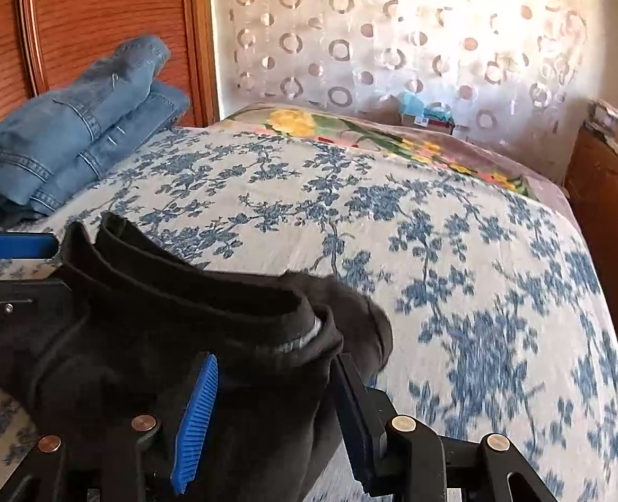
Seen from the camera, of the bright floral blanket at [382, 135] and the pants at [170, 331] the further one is the bright floral blanket.
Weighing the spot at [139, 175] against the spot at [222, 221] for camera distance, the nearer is the spot at [222, 221].
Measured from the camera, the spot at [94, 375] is 12.7 cm away.
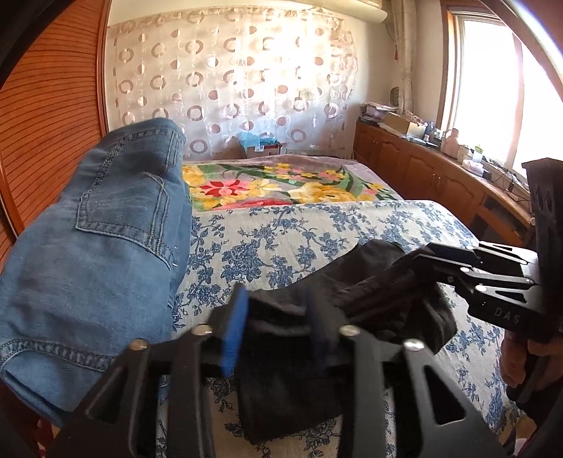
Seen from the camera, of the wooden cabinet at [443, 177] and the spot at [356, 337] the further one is the wooden cabinet at [443, 177].
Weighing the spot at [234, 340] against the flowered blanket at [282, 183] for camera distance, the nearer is the spot at [234, 340].
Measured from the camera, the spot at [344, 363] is 6.1 cm away.
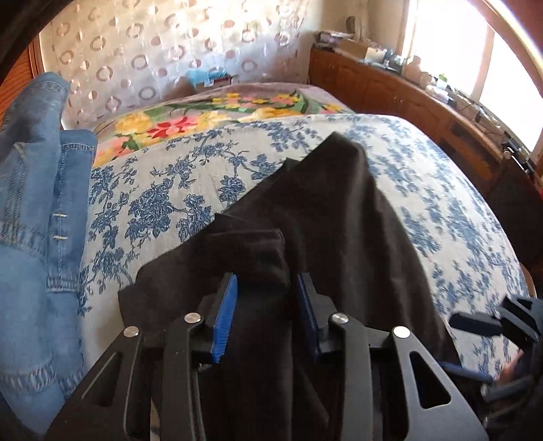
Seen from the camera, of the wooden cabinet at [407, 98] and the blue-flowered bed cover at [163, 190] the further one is the wooden cabinet.
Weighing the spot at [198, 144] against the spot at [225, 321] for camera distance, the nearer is the spot at [225, 321].
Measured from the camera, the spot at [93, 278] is 12.4 cm away.
